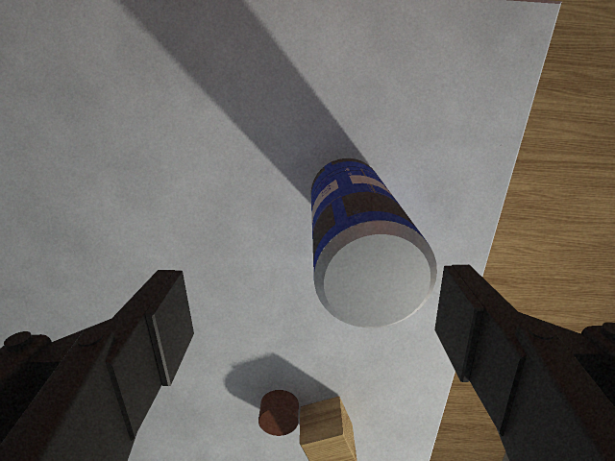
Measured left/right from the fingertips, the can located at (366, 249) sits 0.022 meters to the right.
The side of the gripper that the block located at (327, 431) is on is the right.
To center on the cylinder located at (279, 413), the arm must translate left.
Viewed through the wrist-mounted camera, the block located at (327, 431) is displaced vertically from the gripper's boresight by 0.234 meters down.
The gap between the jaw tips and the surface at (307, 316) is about 0.217 meters.
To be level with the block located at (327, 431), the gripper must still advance 0.134 meters.
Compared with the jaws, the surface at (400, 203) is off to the right.
